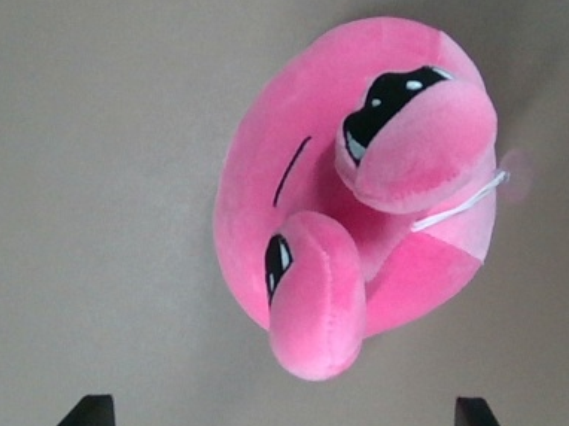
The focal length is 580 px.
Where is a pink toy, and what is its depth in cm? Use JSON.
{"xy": [359, 177], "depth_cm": 20.0}
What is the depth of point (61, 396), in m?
0.426
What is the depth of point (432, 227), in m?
0.242
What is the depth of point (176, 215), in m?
0.396
